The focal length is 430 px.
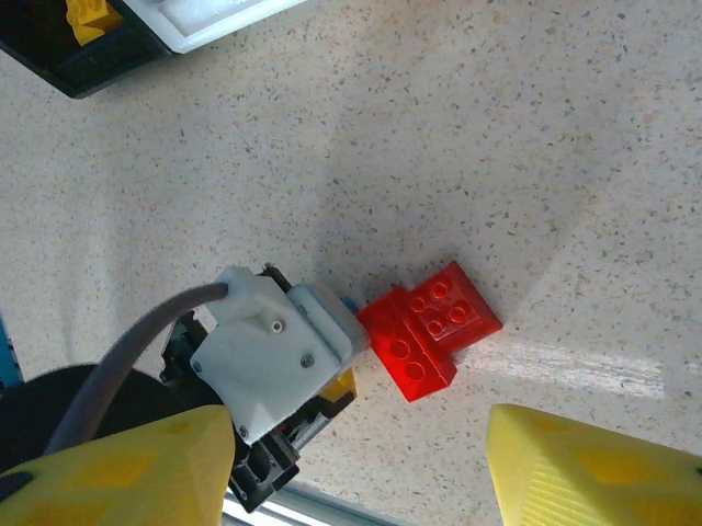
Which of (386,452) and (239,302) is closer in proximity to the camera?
(239,302)

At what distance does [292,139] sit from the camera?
277 mm

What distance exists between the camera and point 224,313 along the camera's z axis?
0.625ft

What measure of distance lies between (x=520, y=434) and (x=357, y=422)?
0.258 meters

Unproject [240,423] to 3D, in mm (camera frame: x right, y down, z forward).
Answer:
(-52, 73, 199)

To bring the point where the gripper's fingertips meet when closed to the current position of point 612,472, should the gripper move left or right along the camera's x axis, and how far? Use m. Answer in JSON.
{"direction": "right", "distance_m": 0.041}

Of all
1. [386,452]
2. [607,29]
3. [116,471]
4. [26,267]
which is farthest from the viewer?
[26,267]

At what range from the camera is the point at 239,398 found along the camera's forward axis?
0.197 m

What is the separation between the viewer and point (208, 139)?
311mm

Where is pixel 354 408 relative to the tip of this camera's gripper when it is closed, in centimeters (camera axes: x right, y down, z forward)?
(0.0, 6.9, 22.2)

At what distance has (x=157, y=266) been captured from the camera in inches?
14.90

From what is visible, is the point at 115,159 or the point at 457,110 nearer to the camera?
the point at 457,110

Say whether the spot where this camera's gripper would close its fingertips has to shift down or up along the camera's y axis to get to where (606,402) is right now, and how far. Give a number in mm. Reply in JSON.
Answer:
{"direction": "down", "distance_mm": 39}

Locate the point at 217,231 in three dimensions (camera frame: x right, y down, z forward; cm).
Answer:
(-10.4, -2.8, 33.2)

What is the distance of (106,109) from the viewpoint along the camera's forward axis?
0.354 m

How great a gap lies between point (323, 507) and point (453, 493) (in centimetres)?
13.2

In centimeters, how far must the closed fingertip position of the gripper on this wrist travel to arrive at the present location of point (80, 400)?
7.0

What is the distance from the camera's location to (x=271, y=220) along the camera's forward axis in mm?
304

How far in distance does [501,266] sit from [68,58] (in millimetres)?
318

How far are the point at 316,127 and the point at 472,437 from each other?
221 millimetres

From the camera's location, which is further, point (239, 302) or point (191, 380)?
point (191, 380)

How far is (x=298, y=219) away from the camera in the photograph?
0.959 ft

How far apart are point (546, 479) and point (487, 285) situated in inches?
7.26

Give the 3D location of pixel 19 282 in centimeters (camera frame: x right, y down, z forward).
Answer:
(-40.1, 1.8, 51.1)

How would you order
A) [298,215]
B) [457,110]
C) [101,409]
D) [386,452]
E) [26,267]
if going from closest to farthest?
[101,409] → [457,110] → [298,215] → [386,452] → [26,267]

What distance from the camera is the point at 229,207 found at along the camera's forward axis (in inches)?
12.54

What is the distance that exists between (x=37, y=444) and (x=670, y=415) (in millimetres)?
267
